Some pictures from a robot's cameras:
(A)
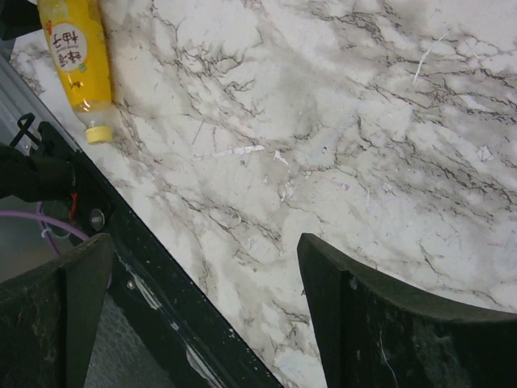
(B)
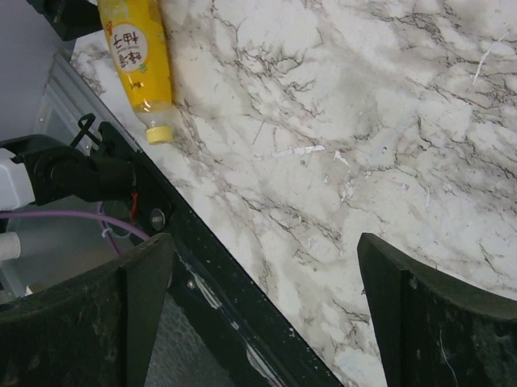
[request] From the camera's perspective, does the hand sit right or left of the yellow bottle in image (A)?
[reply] right
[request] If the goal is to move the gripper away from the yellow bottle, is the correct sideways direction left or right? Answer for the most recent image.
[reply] right
